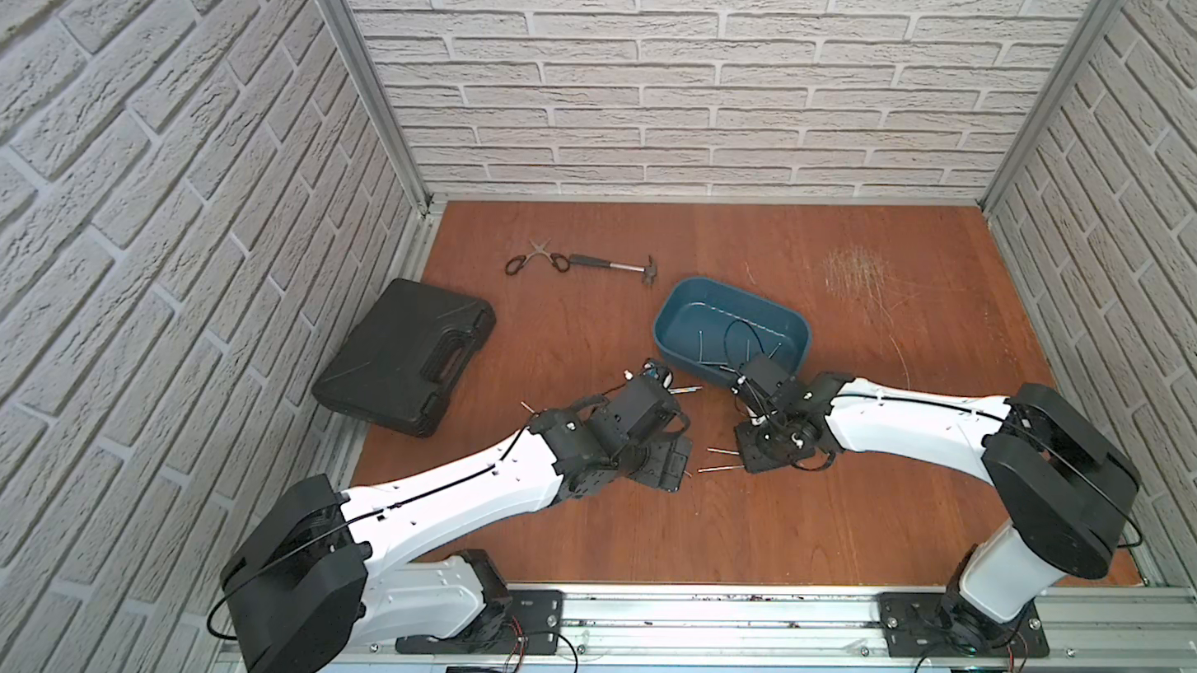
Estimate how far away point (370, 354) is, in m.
0.941
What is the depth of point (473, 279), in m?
1.108
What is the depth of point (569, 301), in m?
1.079
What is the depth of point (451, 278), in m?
1.109
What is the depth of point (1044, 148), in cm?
110.7
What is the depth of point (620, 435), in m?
0.625
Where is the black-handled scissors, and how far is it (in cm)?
(514, 264), 112.2 cm
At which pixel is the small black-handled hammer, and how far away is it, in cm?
(649, 272), 110.0 cm
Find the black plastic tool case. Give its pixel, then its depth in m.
(396, 372), 0.915 m
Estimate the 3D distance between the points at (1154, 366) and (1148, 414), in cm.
7.2
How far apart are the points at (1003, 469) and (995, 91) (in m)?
0.833
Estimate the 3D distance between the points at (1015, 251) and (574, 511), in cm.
97.2
